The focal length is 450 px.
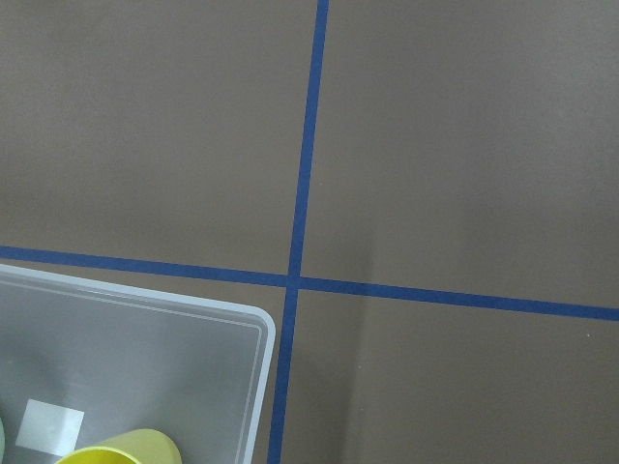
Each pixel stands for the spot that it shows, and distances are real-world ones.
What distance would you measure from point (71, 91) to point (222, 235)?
182mm

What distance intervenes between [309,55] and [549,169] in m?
0.23

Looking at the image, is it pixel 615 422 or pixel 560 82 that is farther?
pixel 560 82

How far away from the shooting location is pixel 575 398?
1.156ft

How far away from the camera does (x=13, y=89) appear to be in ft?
1.25

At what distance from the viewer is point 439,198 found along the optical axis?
1.233ft

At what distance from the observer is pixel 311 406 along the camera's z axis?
348 mm

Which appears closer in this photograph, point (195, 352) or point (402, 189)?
point (195, 352)

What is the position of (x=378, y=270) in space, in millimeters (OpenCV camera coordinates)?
(56, 29, 365)

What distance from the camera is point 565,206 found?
37.7cm

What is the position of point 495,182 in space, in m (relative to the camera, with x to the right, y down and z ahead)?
(0.156, -0.044, 0.379)

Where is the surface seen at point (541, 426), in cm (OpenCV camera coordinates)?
(18.0, 15.0, 34.9)

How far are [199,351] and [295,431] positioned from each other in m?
0.10

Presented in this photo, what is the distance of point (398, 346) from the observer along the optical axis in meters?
0.36

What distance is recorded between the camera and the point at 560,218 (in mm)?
375

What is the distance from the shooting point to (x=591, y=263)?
370 millimetres

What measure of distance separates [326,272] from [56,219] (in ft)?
0.73

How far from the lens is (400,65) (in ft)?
1.29

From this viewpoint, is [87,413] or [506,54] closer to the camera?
[87,413]

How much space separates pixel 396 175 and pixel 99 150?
0.25m

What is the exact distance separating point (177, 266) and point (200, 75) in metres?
0.17
